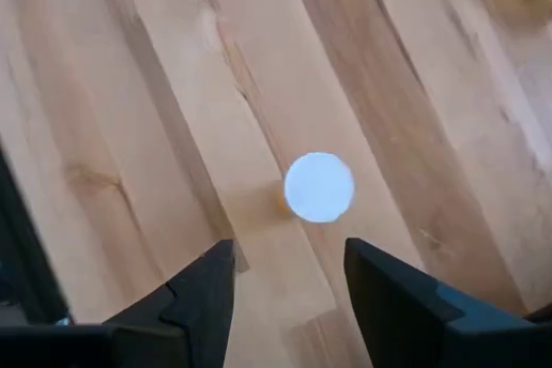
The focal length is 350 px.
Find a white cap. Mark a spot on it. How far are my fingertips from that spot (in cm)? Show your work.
Where the fingertips would meet: at (296, 252), depth ≈ 10.9 cm
White cap: at (318, 178), depth ≈ 13.5 cm
Forward = object depth - fingertip depth = 13.5 - 10.9 = 2.6 cm
Right of the fingertips ≈ 1.1 cm
Down from the fingertips ≈ -2.4 cm
Total distance = √(forward² + right² + down²) = √(2.6² + 1.1² + (-2.4)²) = 3.7 cm
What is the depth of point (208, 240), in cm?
19.1
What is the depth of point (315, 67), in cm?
19.8
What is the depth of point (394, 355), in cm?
7.6
